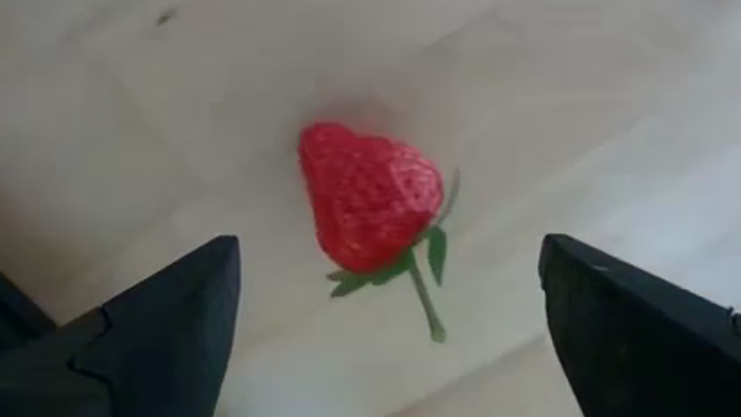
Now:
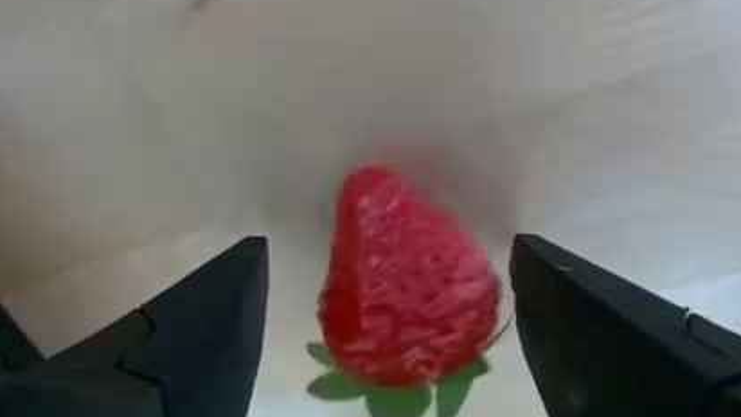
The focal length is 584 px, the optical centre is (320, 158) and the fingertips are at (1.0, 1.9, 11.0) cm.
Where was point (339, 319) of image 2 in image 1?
[330, 235]
